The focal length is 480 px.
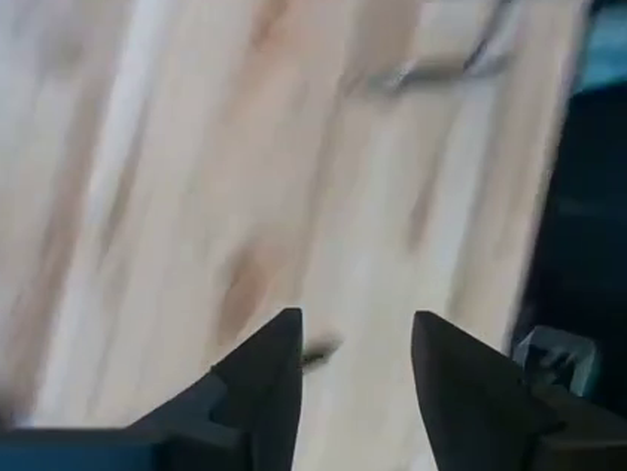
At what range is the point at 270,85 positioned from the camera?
18.8 cm

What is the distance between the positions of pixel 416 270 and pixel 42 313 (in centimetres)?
18.6

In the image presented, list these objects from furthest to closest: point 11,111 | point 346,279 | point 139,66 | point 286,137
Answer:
1. point 346,279
2. point 286,137
3. point 139,66
4. point 11,111

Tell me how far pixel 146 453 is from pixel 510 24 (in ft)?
1.099

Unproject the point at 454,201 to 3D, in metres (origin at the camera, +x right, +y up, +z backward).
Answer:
(0.084, 0.020, -0.285)

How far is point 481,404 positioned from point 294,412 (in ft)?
0.109

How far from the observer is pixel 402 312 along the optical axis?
264 millimetres

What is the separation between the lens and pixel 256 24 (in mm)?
181

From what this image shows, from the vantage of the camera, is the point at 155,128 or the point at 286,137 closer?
the point at 155,128

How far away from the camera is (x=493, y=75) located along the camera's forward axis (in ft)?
0.974

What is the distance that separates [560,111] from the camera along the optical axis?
370 mm

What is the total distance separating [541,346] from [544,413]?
0.313m

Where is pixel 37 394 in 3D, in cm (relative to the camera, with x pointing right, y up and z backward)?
(-8.3, -4.8, -14.4)

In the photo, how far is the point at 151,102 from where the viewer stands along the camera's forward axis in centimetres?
15.7

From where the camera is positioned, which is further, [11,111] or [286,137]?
[286,137]

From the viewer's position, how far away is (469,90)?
0.281 meters

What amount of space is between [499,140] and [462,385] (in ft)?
0.876

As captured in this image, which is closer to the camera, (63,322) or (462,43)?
(63,322)

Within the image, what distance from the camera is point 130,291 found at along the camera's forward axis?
0.525 feet

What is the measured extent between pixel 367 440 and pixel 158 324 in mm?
146

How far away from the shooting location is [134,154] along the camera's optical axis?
0.512ft

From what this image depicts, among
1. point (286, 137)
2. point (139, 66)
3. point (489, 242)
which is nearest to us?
point (139, 66)

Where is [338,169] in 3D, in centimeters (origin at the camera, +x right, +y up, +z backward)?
(1.1, 3.0, -21.8)
